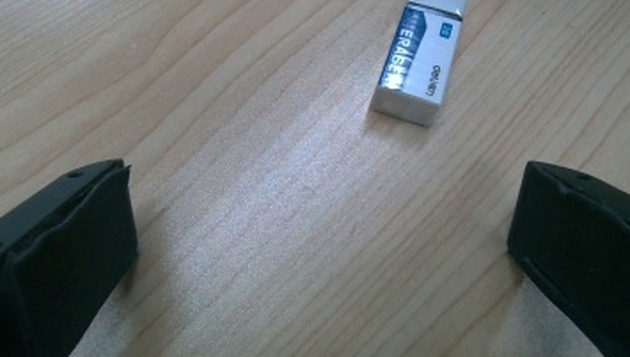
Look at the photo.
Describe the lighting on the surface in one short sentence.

A soft, pale glare reflects off the middle of the surface.

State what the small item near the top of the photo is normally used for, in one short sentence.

It is normally used for rubbing out pencil marks.

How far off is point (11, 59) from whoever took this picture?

4.5 inches

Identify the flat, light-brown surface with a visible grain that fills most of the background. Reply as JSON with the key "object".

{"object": "wooden tabletop"}

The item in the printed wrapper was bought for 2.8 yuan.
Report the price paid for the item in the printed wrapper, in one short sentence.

The item in the printed wrapper cost 2.8 yuan.

